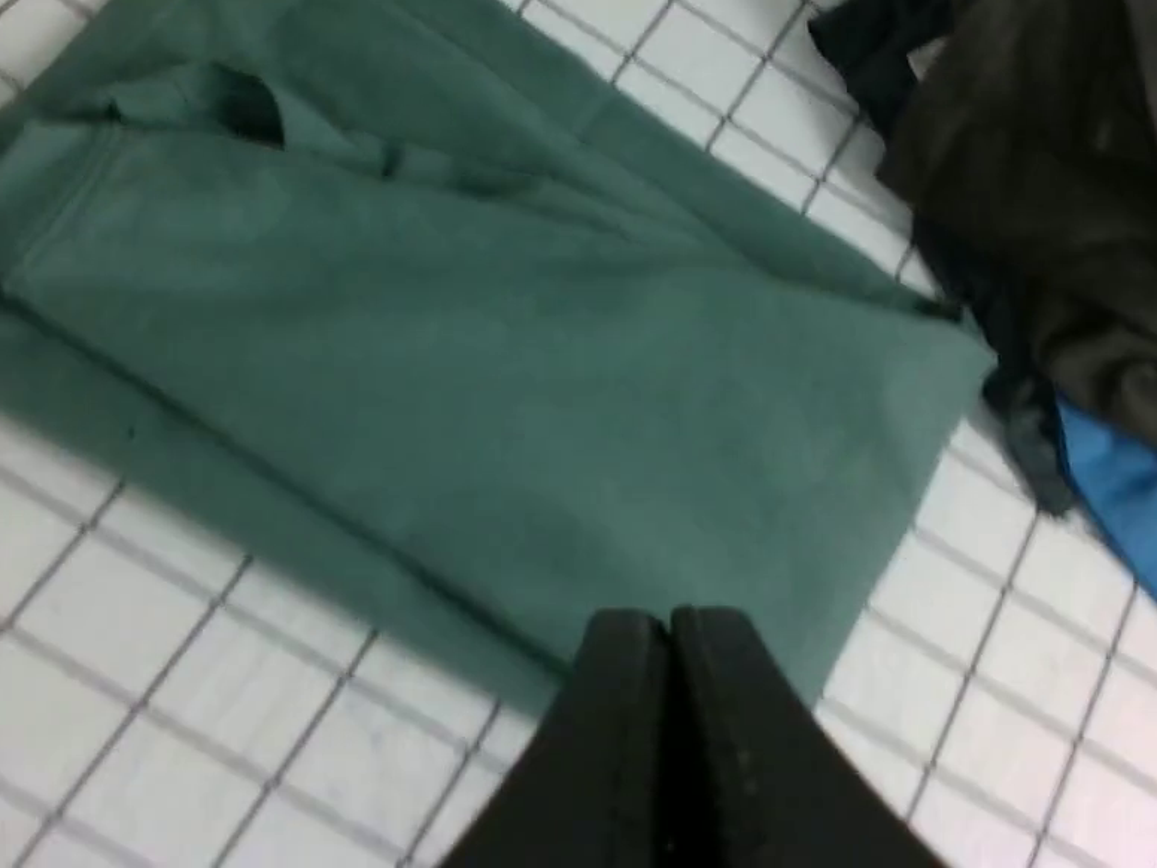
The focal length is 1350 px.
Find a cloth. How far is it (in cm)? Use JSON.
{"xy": [321, 254], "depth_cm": 43.3}
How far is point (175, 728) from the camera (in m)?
0.415
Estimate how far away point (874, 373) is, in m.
0.465
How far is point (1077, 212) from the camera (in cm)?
49.7
